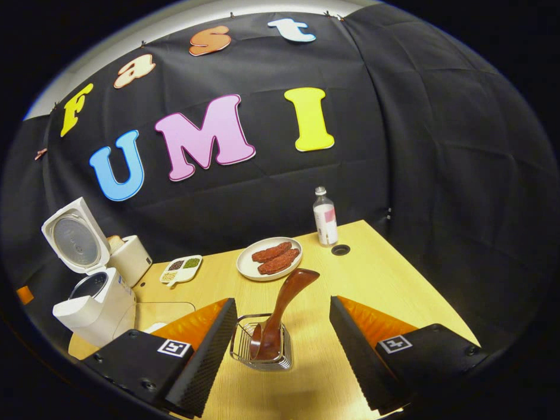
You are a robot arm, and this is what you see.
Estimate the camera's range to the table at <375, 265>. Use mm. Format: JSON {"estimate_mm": 410}
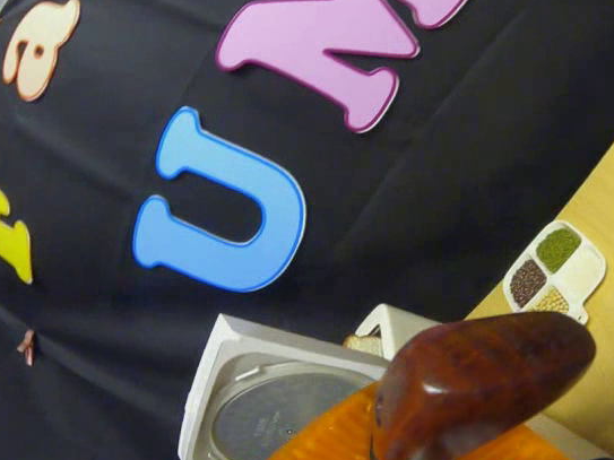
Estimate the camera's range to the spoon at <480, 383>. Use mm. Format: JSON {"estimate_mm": 54}
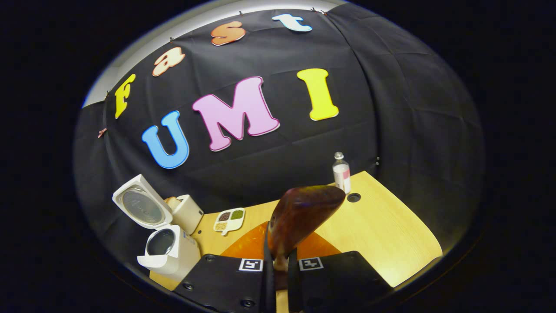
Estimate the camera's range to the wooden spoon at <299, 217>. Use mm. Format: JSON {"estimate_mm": 61}
